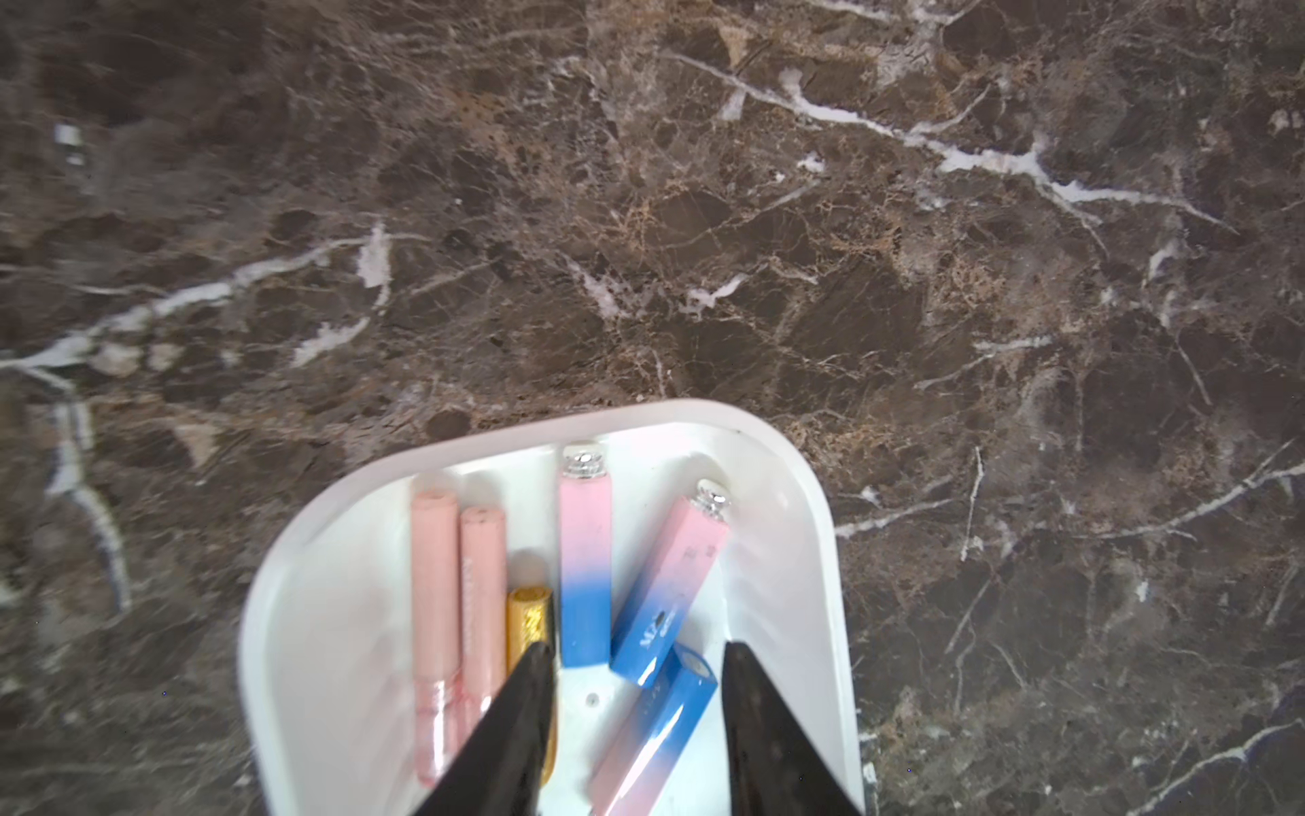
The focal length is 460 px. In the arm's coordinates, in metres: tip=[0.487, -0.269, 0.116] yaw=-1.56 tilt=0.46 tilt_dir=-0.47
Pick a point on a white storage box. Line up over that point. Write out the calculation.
White storage box: at (328, 619)
Spot straight below the gripper: (591, 536)
Error right in the picture ≈ -0.082 m
Error up in the picture ≈ -0.012 m
Picture right, in the arm's axes = (cos(yaw), sin(yaw)) = (cos(-1.56), sin(-1.56)) = (0.011, -1.000)
Picture up, in the arm's axes = (-sin(yaw), cos(yaw)) = (1.000, 0.011)
Move = error right * picture right + error up * picture up = -0.082 * (0.011, -1.000) + (-0.012) * (1.000, 0.011) = (-0.013, 0.082) m
New position = tip + move = (0.487, -0.269) + (-0.013, 0.082) = (0.474, -0.187) m
Length of the move = sqrt((-0.013)^2 + 0.082^2) = 0.083 m
Lined up before moving (within 0.02 m)? 0.083 >= 0.02, so no
